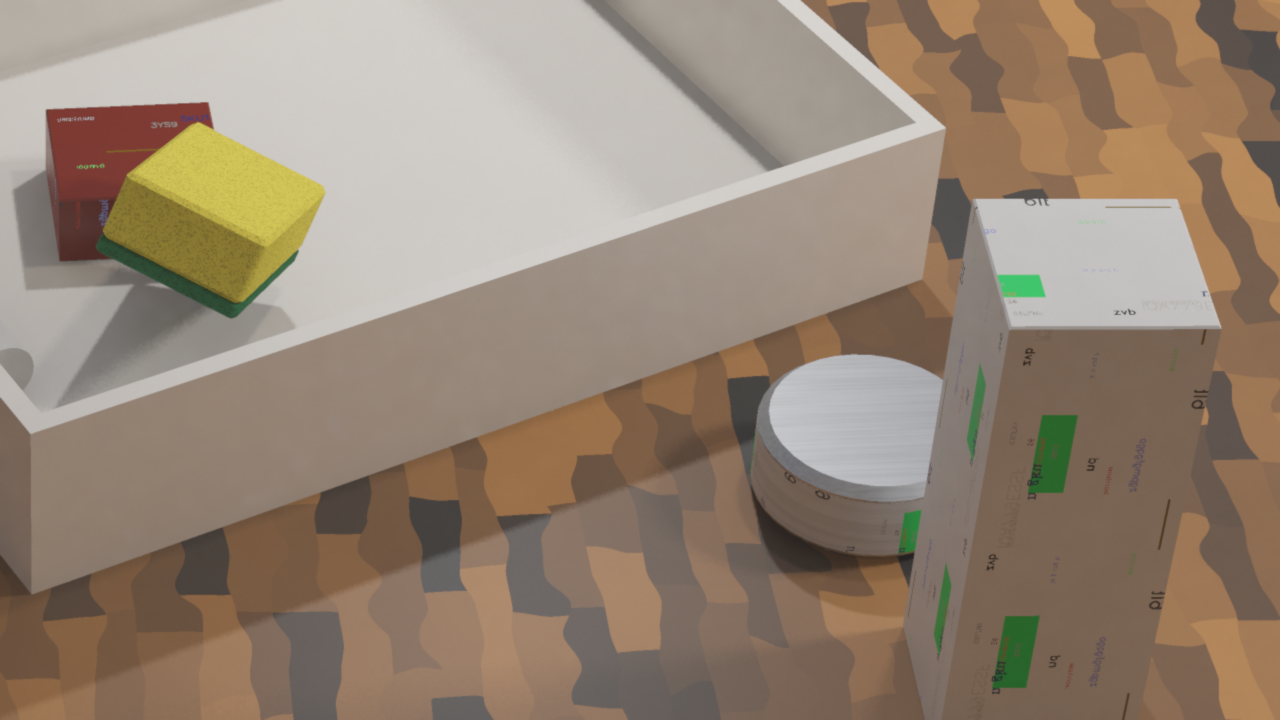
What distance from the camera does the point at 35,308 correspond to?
166.4 centimetres

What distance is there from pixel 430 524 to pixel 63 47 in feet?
1.074

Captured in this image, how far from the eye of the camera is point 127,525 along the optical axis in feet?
5.079

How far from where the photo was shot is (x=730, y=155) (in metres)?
1.781

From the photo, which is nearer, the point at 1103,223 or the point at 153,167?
the point at 1103,223

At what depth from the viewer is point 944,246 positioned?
174.9 cm

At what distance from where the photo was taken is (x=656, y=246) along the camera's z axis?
5.334 ft

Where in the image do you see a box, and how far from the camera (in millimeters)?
(1059, 459), 1428 millimeters

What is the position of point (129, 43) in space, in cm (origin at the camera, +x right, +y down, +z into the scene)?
(-21.5, -13.3, 180.8)

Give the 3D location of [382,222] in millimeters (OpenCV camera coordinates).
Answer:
(-103, -55, 1725)

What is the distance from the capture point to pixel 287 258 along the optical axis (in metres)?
1.649

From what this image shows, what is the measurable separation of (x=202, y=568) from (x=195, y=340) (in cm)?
12.9

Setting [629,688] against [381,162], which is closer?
[629,688]

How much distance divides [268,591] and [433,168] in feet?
0.872

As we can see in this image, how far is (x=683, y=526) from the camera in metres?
1.599

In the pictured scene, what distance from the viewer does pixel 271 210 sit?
1612 mm

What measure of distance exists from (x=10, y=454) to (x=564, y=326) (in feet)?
0.740

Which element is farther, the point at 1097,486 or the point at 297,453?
the point at 297,453
